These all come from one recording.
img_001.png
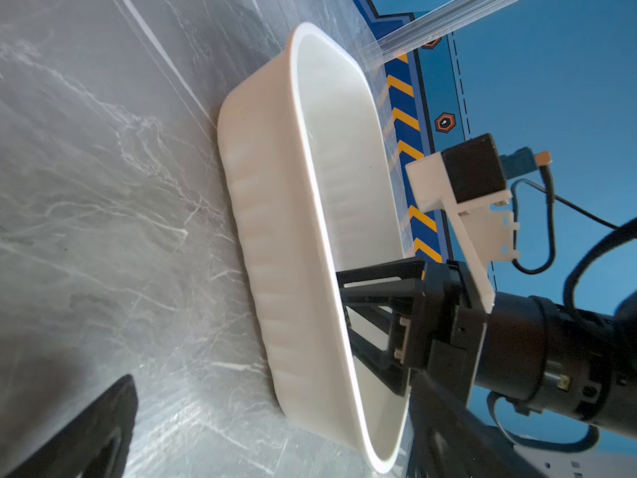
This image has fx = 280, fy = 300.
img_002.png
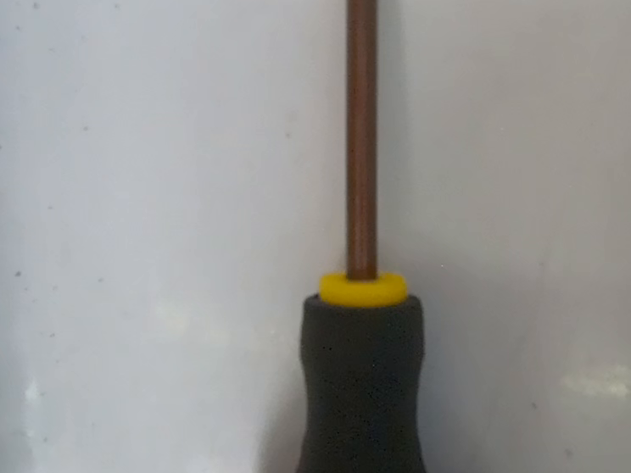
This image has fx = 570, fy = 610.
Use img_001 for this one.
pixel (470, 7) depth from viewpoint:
67.7 cm.
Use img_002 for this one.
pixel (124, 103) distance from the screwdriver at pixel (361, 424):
6.3 cm.
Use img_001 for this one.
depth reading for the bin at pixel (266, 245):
15.6 cm.
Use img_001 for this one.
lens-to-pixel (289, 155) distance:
13.2 cm.
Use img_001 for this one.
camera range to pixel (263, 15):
23.5 cm.
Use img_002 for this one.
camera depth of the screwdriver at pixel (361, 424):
8.6 cm.
